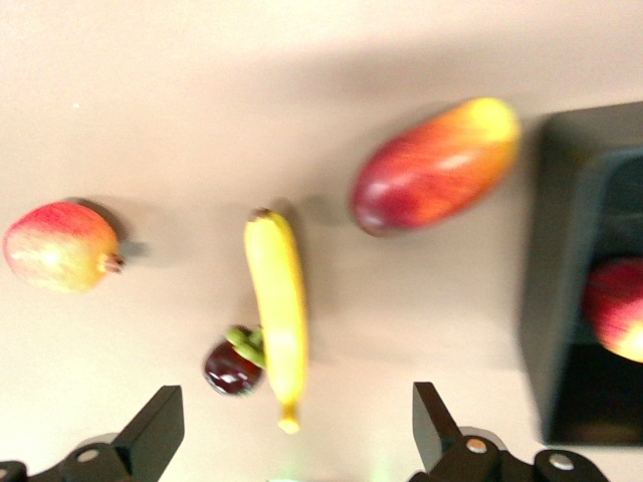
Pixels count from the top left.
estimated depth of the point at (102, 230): 33.2 centimetres
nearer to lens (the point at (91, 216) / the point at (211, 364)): The point at (91, 216)
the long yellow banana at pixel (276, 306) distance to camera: 33.7 centimetres
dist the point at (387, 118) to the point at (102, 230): 25.3 centimetres
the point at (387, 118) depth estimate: 27.8 centimetres
